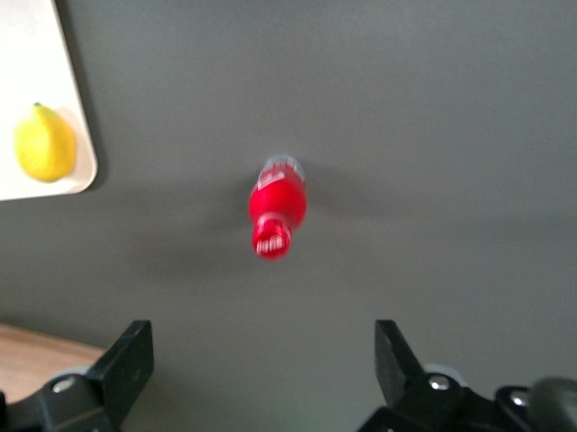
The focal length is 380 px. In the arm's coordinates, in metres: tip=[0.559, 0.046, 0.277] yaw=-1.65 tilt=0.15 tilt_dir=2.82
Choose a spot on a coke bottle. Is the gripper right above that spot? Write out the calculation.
Coke bottle: at (277, 207)
Going straight down, the gripper lands at: (275, 227)
Gap right in the image ≈ -0.001 m
Gap up in the image ≈ 0.007 m
Image right, in the arm's axes = (cos(yaw), sin(yaw)) = (cos(-1.65), sin(-1.65)) = (-0.079, -0.997)
Image up, in the arm's axes = (-sin(yaw), cos(yaw)) = (0.997, -0.079)
Move = gap right * image right + gap up * image up = -0.001 * (-0.079, -0.997) + 0.007 * (0.997, -0.079) = (0.007, 0.000) m
Target = tip + move = (0.559, 0.046) + (0.007, 0.000) = (0.566, 0.046) m
Length of the move = sqrt(0.007^2 + 0.000^2) = 0.007 m
Lined up (within 0.02 m)? 0.007 < 0.02, so yes
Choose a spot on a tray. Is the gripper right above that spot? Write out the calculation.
Tray: at (4, 79)
Going straight down, the gripper lands at: (275, 227)
Gap right in the image ≈ -0.301 m
Gap up in the image ≈ 0.113 m
Image right, in the arm's axes = (cos(yaw), sin(yaw)) = (cos(-1.65), sin(-1.65)) = (-0.079, -0.997)
Image up, in the arm's axes = (-sin(yaw), cos(yaw)) = (0.997, -0.079)
Move = gap right * image right + gap up * image up = -0.301 * (-0.079, -0.997) + 0.113 * (0.997, -0.079) = (0.136, 0.291) m
Target = tip + move = (0.559, 0.046) + (0.136, 0.291) = (0.695, 0.337) m
Length of the move = sqrt(0.136^2 + 0.291^2) = 0.321 m
Lined up (within 0.02 m)? 0.321 >= 0.02, so no
